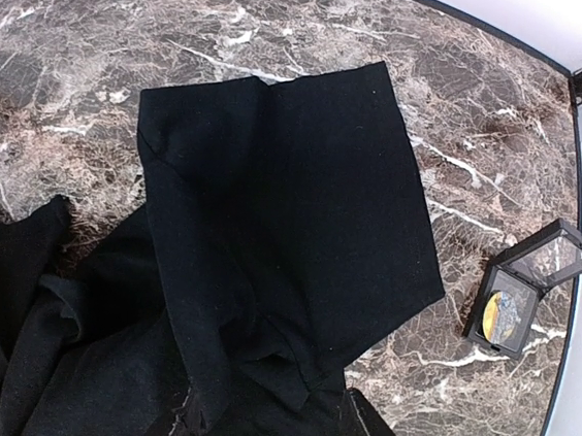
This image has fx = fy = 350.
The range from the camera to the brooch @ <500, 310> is 247 mm.
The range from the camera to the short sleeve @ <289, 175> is 246 mm.
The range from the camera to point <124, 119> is 236 mm.
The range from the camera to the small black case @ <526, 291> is 258 mm.
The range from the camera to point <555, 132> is 300 mm.
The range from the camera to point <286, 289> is 230 mm.
